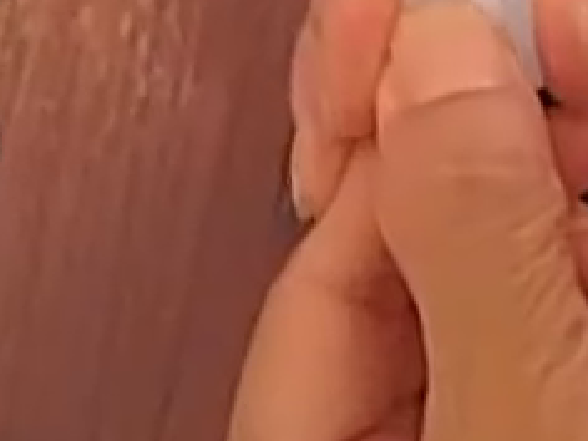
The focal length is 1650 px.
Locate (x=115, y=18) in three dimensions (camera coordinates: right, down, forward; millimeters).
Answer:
(-35, -40, 324)

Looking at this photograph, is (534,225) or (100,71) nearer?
(534,225)

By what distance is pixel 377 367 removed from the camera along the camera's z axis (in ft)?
0.74

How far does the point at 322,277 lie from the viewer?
8.87 inches

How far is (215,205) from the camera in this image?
0.31 metres

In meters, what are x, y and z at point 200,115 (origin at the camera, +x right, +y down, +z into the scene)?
(-0.018, -0.020, 0.316)

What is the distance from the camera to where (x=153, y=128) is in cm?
31.6

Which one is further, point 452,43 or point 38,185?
point 38,185

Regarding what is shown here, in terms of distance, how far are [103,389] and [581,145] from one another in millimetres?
111

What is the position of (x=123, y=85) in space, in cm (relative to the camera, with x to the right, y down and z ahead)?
(-3.3, -2.6, 31.9)

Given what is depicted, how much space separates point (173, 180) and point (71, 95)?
0.03m

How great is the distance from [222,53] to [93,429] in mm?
78

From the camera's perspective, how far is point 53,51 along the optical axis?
1.054ft

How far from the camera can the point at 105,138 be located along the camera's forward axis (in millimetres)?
315

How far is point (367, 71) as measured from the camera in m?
0.22

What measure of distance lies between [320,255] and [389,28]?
0.03 m

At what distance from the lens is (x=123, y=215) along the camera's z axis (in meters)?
0.31

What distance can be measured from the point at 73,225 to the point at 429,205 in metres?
0.12

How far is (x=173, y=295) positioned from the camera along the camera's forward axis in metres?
0.30

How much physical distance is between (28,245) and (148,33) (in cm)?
5.0
